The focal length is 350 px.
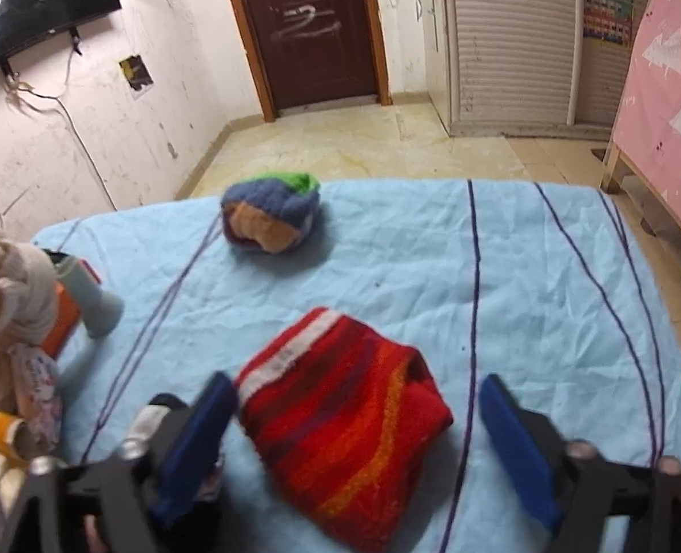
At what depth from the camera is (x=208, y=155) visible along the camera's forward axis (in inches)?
81.83

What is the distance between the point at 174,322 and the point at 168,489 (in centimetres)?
12.8

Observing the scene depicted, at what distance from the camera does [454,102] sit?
1618mm

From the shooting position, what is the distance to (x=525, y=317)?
138mm

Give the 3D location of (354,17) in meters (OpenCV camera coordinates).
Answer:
(0.072, -1.677, 1.822)

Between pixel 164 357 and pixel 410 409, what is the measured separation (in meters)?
0.127

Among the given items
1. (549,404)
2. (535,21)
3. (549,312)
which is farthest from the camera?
(535,21)

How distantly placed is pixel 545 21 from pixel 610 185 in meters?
0.892

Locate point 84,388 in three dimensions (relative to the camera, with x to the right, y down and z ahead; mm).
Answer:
(-148, 62, 155)

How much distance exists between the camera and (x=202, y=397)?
95mm

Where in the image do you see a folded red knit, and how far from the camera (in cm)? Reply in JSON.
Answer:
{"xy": [350, 432], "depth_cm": 10.4}

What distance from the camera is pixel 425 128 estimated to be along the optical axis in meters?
1.878

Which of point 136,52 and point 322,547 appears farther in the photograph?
point 136,52

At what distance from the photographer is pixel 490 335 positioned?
137 millimetres

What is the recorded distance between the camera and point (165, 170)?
1616 mm

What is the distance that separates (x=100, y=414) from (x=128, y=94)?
170.3cm

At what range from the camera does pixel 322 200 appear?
218mm

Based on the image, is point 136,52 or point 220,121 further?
point 220,121
